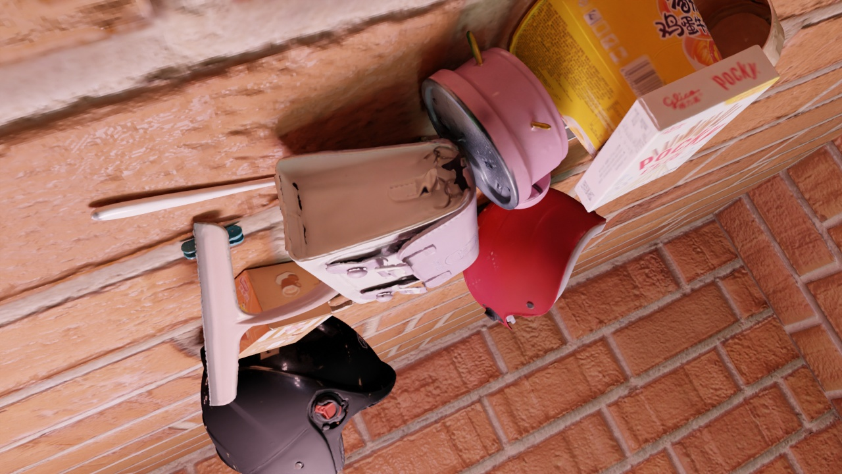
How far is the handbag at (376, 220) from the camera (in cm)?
51.2
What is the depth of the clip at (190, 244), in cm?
54.6
